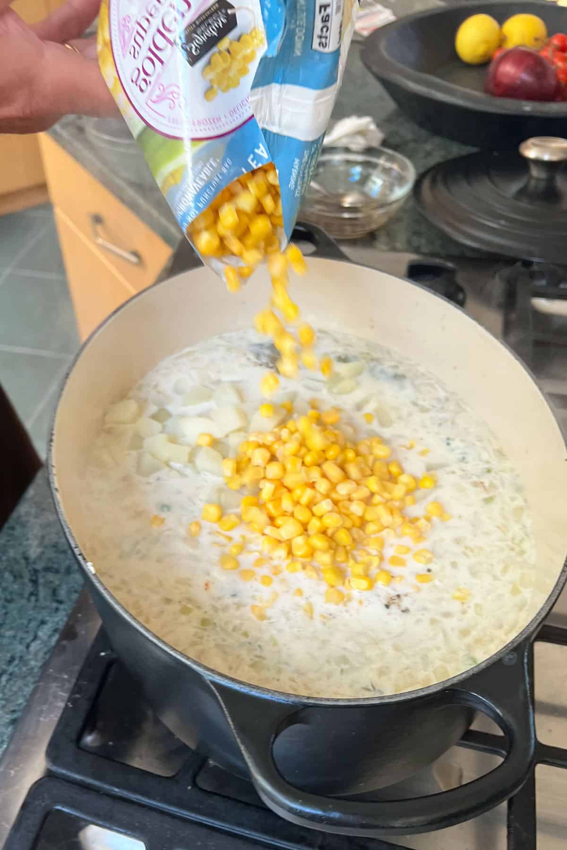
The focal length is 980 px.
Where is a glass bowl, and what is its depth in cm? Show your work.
Location: (356, 191)
Endpoints: (299, 216), (412, 165)
Apparent size = sqrt((412 - 299)^2 + (216 - 165)^2) = 124 px
Real size: about 12.4 cm
Distance = focal length * real size / apparent size = 980 * 12.4 / 124 = 98.0 cm
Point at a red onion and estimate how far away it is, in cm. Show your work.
Location: (522, 76)
Endpoints: (487, 72), (558, 82)
Apparent size = sqrt((558 - 487)^2 + (82 - 72)^2) = 72 px
Real size: about 7.4 cm
Distance = focal length * real size / apparent size = 980 * 7.4 / 72 = 100.7 cm
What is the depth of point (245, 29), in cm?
60.7
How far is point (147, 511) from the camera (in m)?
0.78
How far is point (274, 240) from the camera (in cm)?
70.3
